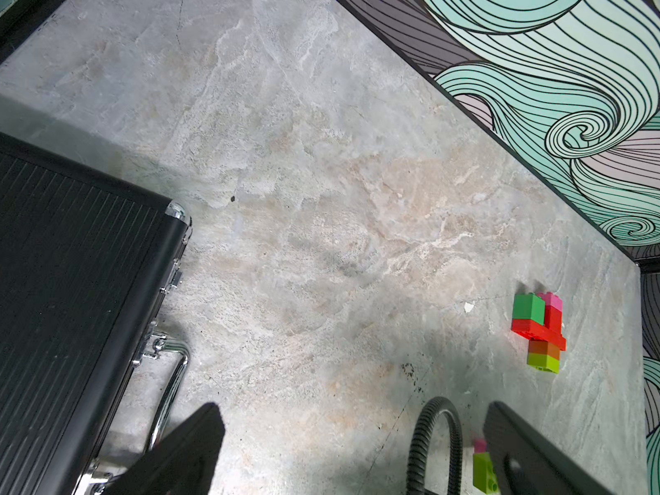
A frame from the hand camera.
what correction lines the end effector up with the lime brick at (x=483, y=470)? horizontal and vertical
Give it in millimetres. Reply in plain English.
153 mm to the right and 276 mm down.

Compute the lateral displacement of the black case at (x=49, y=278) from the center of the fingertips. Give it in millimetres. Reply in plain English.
196 mm to the left, more or less.

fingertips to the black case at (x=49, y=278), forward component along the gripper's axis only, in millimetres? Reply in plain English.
Approx. 91 mm.

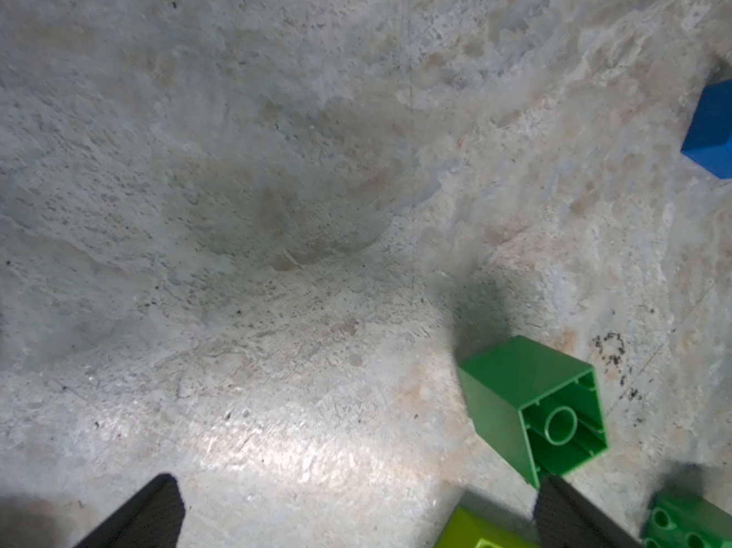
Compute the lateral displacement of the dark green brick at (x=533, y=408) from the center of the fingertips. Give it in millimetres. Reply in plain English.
63 mm to the right, more or less.

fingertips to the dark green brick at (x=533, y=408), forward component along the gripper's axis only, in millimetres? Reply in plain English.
Approx. 37 mm.

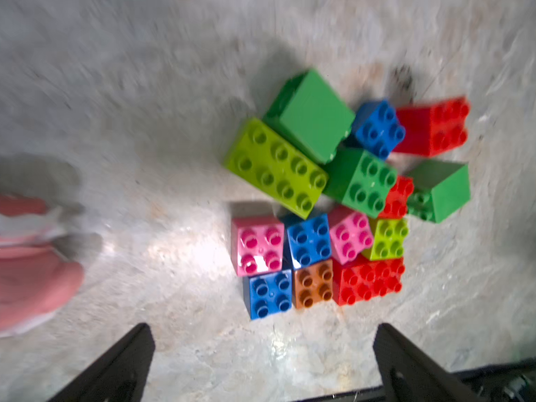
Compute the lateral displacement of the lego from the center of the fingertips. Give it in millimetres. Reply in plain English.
33 mm to the right, more or less.

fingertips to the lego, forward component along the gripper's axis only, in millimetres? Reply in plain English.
Approx. 73 mm.

